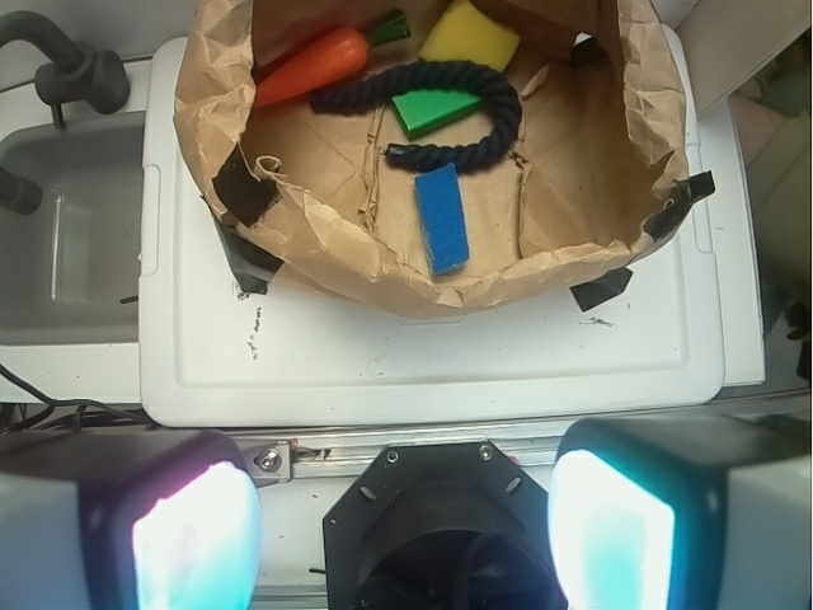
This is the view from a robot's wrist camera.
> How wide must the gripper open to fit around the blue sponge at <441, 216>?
3 centimetres
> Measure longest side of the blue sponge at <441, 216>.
7 centimetres
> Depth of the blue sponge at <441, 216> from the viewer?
28 centimetres
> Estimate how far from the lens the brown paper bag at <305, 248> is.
18 centimetres
